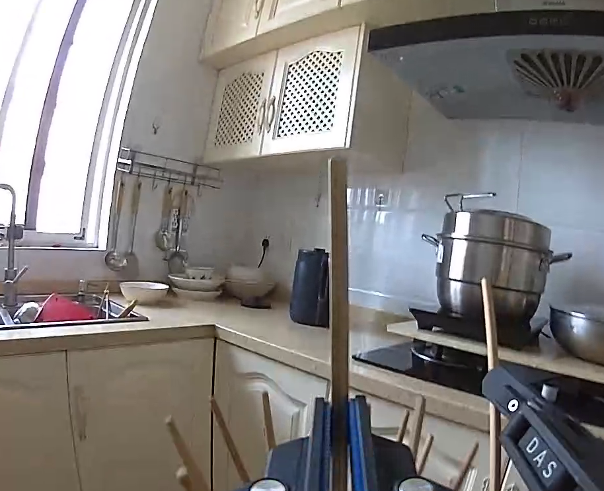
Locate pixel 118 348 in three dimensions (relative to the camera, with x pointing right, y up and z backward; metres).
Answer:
(-0.440, -0.229, -0.878)

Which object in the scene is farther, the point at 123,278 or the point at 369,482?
the point at 123,278

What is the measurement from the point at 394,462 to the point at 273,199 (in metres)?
1.757

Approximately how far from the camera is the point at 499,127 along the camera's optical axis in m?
1.189

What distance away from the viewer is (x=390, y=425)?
724 mm

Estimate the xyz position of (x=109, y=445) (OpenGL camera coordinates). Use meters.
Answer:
(-0.495, -0.474, -0.847)

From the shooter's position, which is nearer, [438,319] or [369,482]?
[369,482]

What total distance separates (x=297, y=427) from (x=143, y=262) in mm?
945

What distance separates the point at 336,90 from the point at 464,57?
1.500 feet

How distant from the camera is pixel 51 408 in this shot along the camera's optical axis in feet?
2.435

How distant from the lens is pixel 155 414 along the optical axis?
95.2cm

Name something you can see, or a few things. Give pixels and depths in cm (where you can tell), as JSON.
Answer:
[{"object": "sink", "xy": [0, 318]}, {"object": "pale wooden chopstick", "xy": [338, 288]}, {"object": "steel steamer pot", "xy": [493, 261], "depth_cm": 82.4}]

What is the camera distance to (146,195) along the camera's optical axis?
1504 millimetres

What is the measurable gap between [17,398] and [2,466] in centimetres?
17.4

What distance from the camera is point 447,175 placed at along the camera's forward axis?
130.7 cm

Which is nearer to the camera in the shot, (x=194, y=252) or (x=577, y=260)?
(x=577, y=260)

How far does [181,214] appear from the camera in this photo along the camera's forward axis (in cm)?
162.0

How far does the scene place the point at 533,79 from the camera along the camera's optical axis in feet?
2.914
